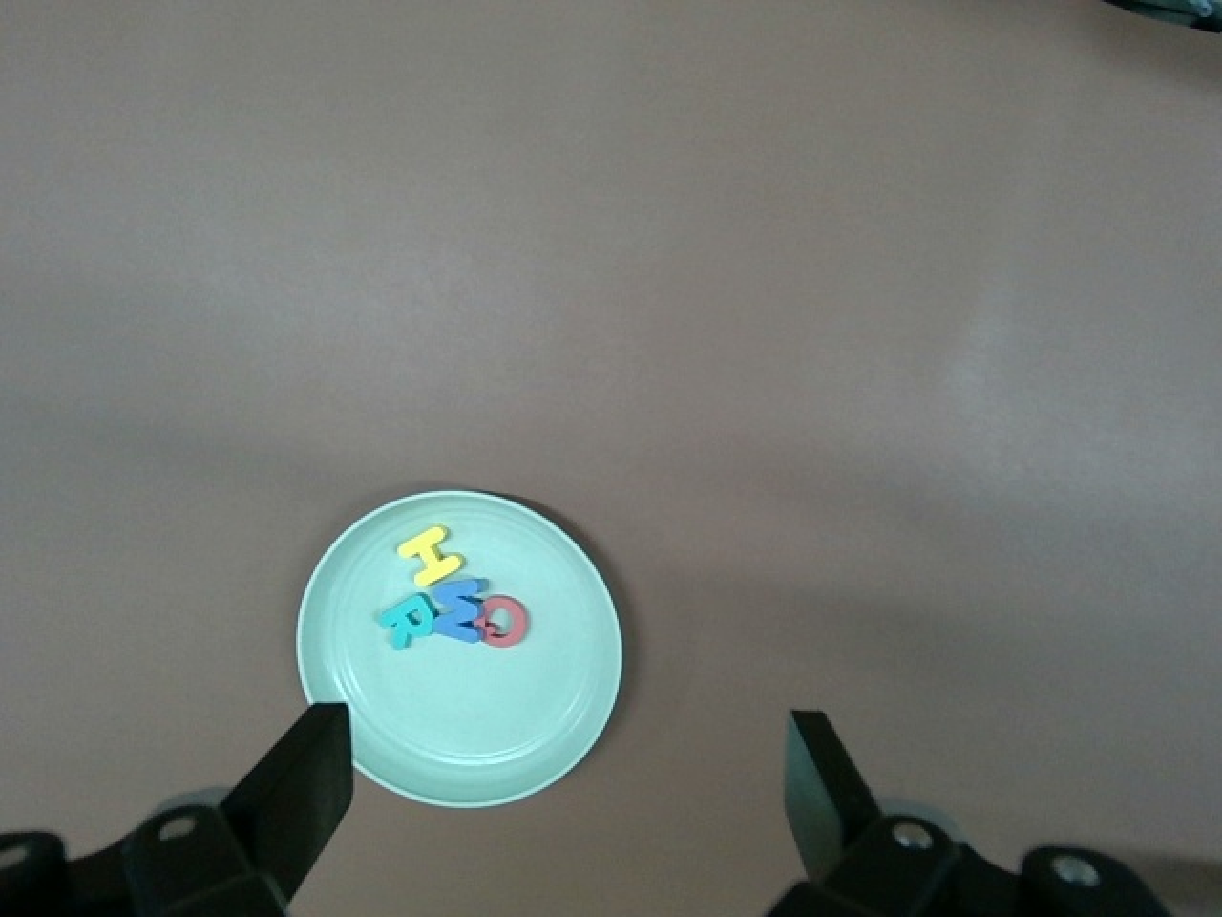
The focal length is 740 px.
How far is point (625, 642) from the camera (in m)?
0.47
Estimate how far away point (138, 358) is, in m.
0.46
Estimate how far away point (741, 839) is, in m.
0.48
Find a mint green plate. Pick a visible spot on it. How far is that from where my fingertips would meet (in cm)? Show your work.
Where the fingertips would meet: at (570, 746), depth ≈ 16.4 cm
Mint green plate: at (461, 725), depth ≈ 47.4 cm
Ahead = object depth - fingertip depth = 47.4 - 16.4 = 31.0 cm
Right of the fingertips ≈ -9.0 cm
Down from the fingertips ≈ 10.4 cm
Straight-line distance = sqrt(ahead^2 + right^2 + down^2) = sqrt(31.0^2 + (-9.0)^2 + 10.4^2) = 33.9 cm
